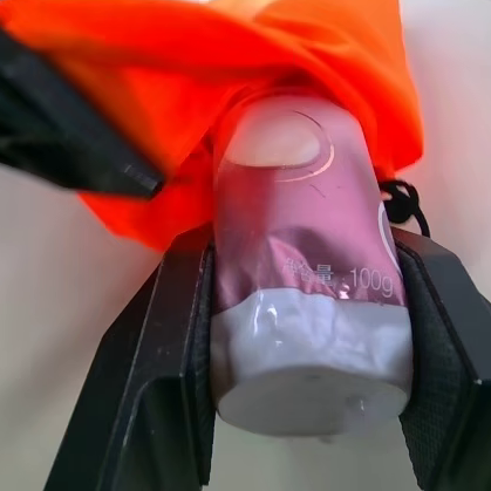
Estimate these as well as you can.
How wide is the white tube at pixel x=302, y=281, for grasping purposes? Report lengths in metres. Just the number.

0.028

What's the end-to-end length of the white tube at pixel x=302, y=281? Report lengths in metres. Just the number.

0.061

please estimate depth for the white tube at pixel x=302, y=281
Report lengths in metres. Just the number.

0.065

